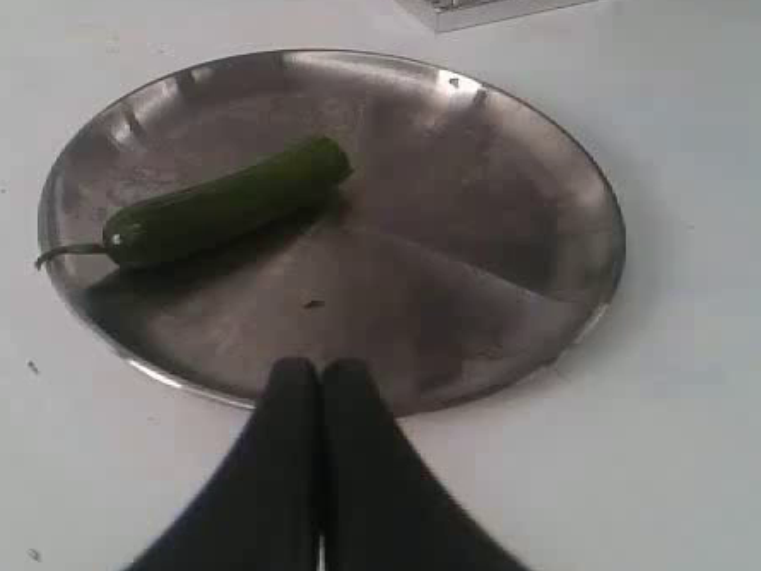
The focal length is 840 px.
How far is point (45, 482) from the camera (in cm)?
27.8
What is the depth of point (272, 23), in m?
0.560
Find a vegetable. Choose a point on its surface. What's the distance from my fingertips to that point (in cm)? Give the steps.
Where the fingertips would meet: at (321, 420), depth ≈ 12.0 cm
Vegetable: at (228, 206), depth ≈ 36.1 cm
Forward = object depth − fingertip depth = 36.1 − 12.0 = 24.1 cm
Right of the fingertips ≈ -3.6 cm
Down from the fingertips ≈ -2.8 cm
Straight-line distance = √(forward² + right² + down²) = √(24.1² + (-3.6)² + (-2.8)²) = 24.5 cm
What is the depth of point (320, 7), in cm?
58.2
